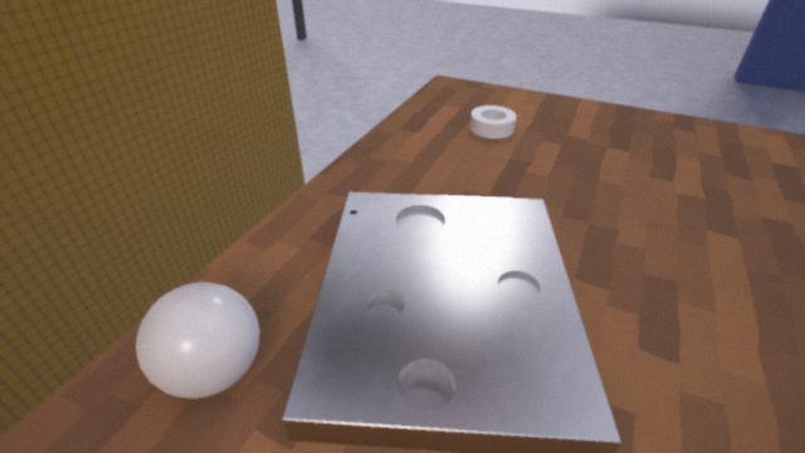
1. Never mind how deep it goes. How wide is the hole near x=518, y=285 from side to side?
around 3 cm
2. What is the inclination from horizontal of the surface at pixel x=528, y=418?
around 0 degrees
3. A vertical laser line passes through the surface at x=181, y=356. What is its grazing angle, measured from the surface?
around 36 degrees
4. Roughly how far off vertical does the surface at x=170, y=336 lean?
around 54 degrees
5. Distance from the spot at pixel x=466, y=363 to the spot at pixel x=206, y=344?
around 15 cm
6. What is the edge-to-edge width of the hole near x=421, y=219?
around 4 cm
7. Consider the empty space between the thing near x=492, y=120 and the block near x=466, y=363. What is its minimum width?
around 17 cm
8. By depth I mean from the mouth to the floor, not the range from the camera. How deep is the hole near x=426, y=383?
around 1 cm
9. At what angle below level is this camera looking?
around 38 degrees
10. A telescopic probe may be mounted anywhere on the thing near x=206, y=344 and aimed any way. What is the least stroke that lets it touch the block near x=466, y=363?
around 3 cm
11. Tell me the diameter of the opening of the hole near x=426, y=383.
around 3 cm
